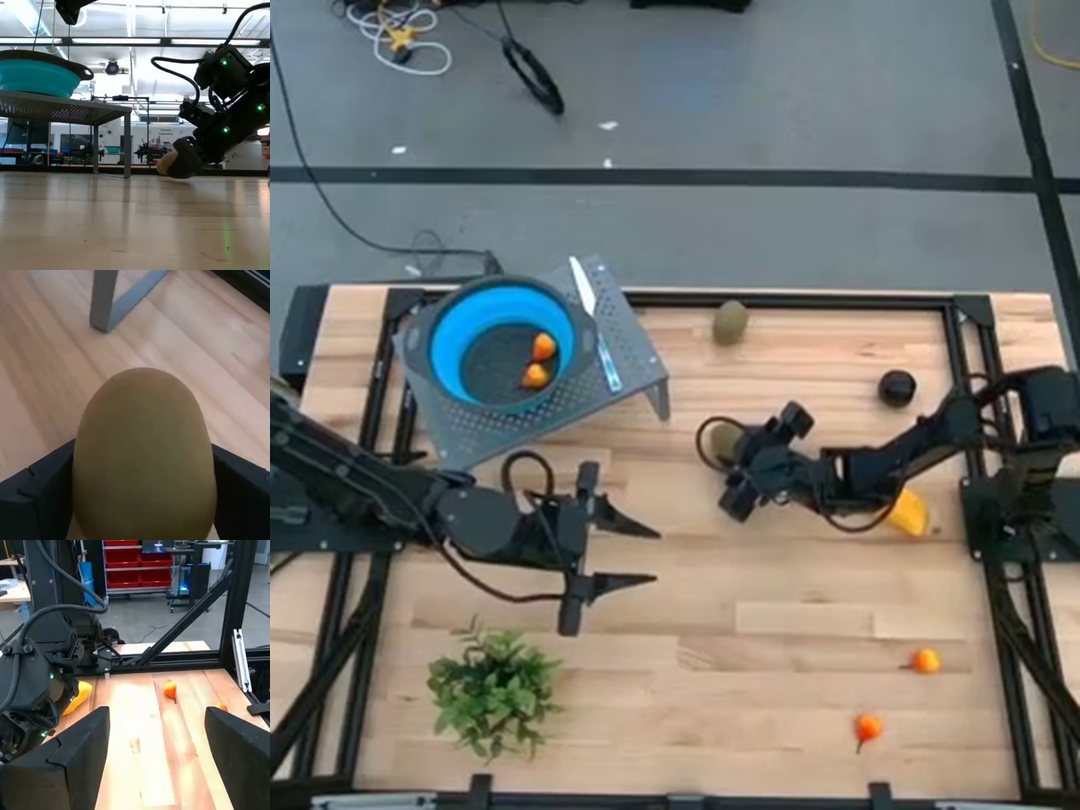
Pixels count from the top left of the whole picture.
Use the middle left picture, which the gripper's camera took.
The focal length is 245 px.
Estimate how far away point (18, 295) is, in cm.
18.2
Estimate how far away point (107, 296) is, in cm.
15.6
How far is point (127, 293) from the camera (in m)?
0.218
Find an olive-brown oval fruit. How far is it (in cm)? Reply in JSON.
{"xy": [143, 412], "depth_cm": 7.6}
